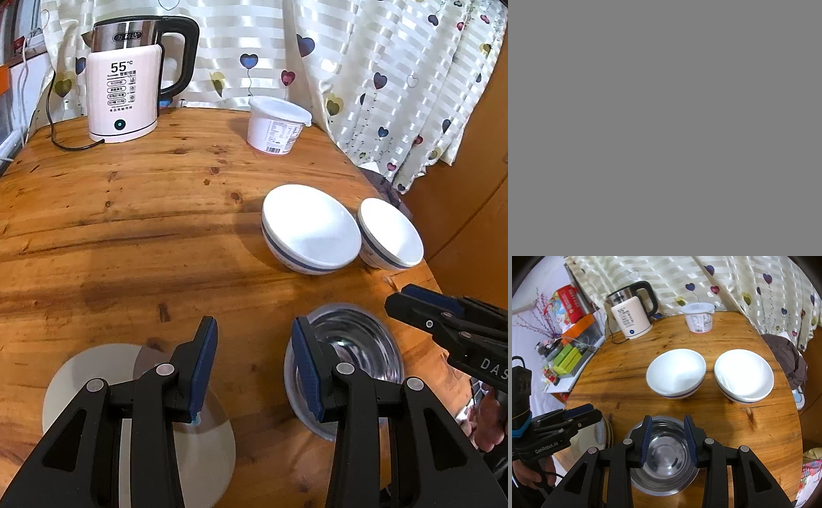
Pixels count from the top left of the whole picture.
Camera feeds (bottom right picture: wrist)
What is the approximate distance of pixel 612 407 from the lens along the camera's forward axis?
28.6cm

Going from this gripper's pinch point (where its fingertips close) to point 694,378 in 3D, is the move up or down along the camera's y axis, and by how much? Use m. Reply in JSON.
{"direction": "up", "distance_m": 0.054}

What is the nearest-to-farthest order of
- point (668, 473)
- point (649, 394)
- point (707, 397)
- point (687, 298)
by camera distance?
point (668, 473) → point (707, 397) → point (649, 394) → point (687, 298)

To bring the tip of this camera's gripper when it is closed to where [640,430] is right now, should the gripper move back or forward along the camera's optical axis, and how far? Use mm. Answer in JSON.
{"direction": "back", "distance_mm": 36}

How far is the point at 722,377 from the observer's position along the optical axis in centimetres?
18.5

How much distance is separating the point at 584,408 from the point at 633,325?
406 millimetres

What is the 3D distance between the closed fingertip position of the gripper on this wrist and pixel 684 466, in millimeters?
99

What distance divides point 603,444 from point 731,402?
0.868 ft

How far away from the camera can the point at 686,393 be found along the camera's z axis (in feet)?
0.602

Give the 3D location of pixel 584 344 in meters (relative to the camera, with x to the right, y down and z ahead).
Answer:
(-0.529, -0.281, 0.596)

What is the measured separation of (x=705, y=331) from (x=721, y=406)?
0.272 m

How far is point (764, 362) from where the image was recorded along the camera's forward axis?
0.528 feet

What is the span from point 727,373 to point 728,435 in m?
0.111

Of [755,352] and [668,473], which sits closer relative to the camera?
[668,473]

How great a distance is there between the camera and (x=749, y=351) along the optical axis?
0.182 metres

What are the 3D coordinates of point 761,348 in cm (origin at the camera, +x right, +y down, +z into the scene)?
(27.8, -11.7, 25.5)

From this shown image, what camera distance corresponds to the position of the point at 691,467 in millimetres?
139

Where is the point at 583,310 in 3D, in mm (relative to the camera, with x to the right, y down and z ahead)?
(-587, -542, 545)

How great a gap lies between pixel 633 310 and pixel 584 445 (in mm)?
495

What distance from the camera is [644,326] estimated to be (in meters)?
0.463

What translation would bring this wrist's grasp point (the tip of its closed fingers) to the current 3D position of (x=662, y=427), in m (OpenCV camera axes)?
(-0.007, 0.029, 0.061)

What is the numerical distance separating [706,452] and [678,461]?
0.424 ft

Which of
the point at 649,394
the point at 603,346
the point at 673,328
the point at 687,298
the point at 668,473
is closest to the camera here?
the point at 668,473

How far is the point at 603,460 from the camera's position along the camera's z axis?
0.061m

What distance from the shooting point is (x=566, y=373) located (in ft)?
1.631

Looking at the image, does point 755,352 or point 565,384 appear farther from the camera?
point 565,384

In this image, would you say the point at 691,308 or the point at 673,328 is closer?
the point at 691,308
